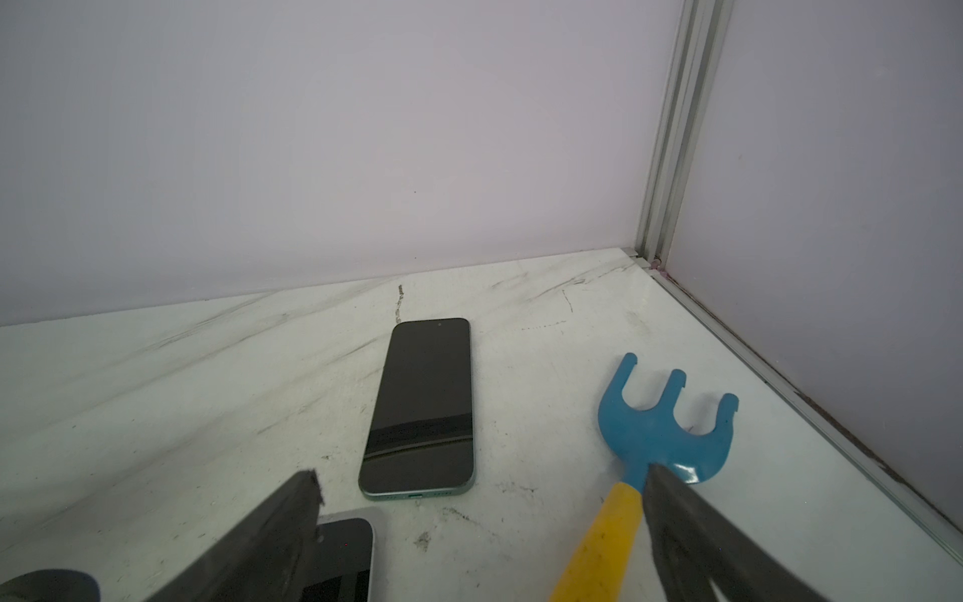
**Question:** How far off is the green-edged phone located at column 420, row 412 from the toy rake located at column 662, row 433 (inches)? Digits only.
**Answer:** 6.1

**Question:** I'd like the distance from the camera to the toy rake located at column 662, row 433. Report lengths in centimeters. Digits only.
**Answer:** 20.0

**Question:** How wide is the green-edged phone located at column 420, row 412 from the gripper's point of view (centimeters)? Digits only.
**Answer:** 7.1

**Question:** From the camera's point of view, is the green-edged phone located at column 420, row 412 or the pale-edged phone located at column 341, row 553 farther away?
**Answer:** green-edged phone

